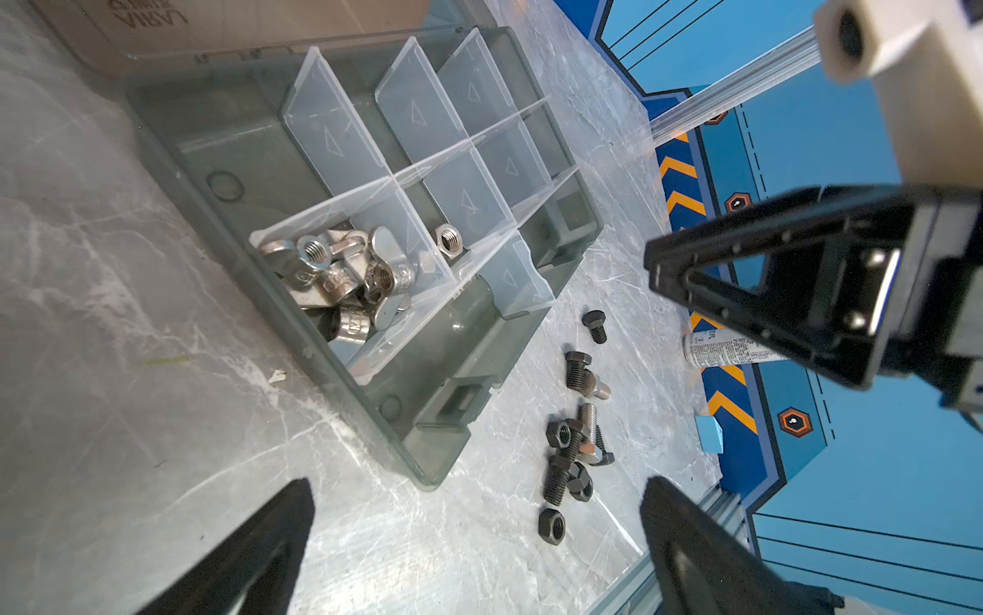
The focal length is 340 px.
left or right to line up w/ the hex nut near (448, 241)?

left

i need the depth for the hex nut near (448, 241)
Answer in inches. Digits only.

10.3

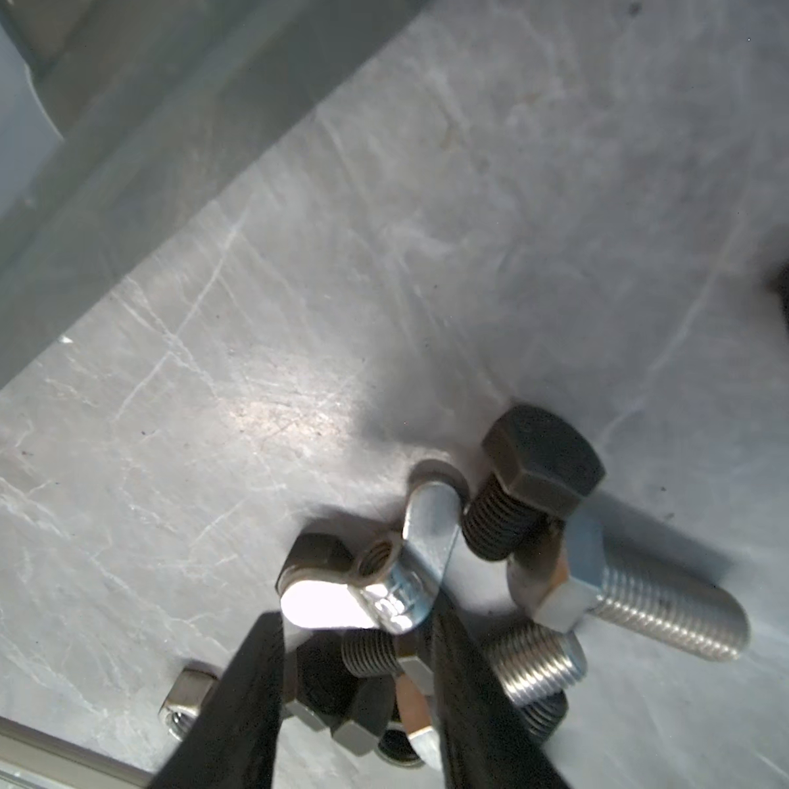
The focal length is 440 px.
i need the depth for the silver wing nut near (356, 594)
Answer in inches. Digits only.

4.5

